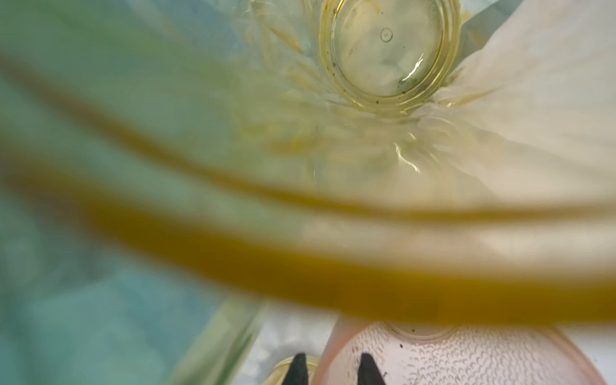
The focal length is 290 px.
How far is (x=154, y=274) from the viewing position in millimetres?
189

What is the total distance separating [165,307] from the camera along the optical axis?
0.19 m

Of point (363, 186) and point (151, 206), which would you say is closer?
point (363, 186)

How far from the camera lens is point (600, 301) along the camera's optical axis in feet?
0.40

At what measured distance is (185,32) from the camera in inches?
6.37

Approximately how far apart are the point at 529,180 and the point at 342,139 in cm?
8.6

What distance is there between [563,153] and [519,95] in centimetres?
3.0

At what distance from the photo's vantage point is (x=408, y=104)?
0.13 metres

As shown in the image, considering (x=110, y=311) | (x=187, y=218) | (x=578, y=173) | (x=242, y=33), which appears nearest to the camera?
(x=578, y=173)

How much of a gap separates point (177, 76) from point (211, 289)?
11.4cm

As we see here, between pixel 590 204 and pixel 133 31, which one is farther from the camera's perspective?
pixel 133 31

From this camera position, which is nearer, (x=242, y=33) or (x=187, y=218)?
(x=242, y=33)

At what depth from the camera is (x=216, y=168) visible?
0.17 metres

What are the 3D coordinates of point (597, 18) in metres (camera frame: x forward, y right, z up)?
(0.108, 0.114, 0.064)

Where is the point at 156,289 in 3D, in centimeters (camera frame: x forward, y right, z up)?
(19.0, -9.4, -5.7)

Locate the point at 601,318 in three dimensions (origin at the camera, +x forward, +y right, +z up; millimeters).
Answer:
(121, 133, -54)

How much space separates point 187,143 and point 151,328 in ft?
0.38

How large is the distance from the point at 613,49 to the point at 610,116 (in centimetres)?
2.4

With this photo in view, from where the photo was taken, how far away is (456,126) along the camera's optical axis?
0.419 ft

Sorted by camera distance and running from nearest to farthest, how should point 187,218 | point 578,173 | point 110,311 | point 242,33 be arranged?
1. point 578,173
2. point 242,33
3. point 187,218
4. point 110,311

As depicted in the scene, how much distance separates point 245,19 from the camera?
0.498ft

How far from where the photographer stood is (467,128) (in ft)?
0.41

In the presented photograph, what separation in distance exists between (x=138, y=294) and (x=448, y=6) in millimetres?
227
